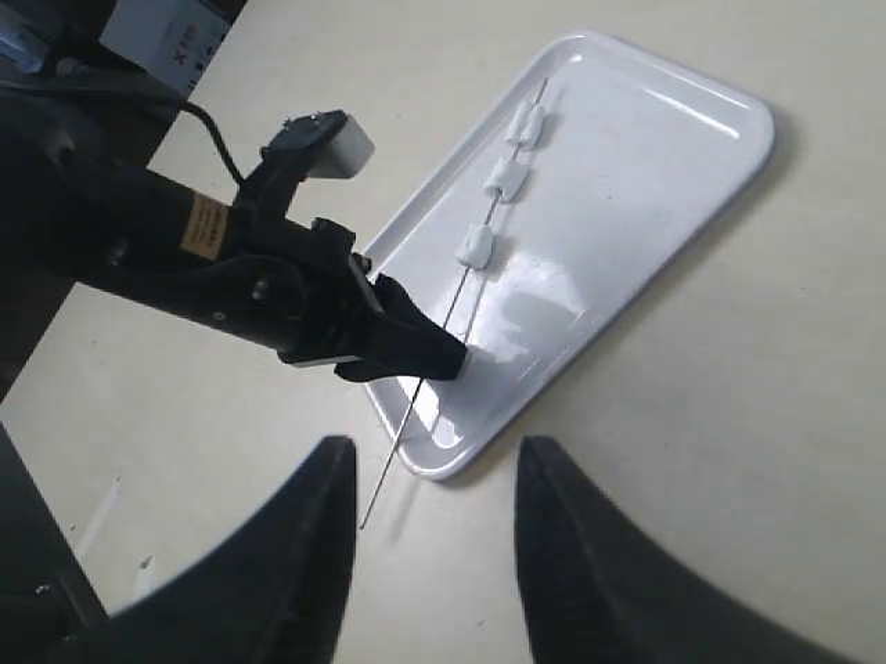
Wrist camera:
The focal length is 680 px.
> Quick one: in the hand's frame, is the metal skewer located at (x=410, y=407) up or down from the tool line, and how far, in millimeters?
Shift 124 millimeters down.
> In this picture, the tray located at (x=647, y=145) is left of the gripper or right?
Right for the tray located at (x=647, y=145).
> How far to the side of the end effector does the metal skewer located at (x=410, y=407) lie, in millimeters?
Just about 14 millimeters left.
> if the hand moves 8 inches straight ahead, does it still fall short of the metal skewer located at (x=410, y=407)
Yep.
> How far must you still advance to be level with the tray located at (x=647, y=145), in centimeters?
27.7 centimeters forward.
